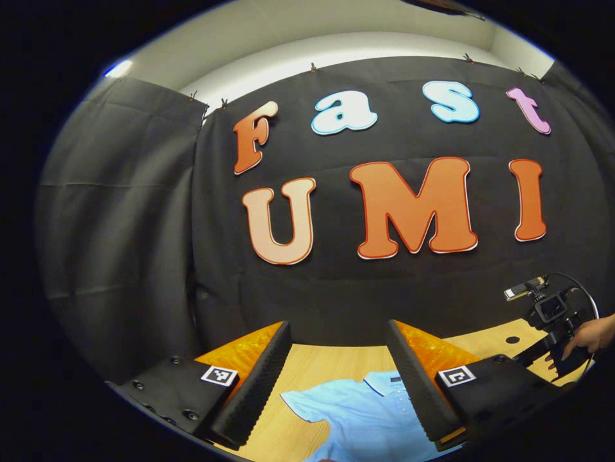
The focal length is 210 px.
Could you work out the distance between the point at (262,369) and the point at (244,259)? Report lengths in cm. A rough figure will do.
75 cm
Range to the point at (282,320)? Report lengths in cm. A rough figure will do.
73 cm
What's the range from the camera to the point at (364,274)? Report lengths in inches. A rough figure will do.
24 in
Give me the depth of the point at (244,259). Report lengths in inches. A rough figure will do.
32 in
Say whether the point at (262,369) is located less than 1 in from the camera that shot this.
no
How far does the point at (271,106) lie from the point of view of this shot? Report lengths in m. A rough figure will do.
0.77 m
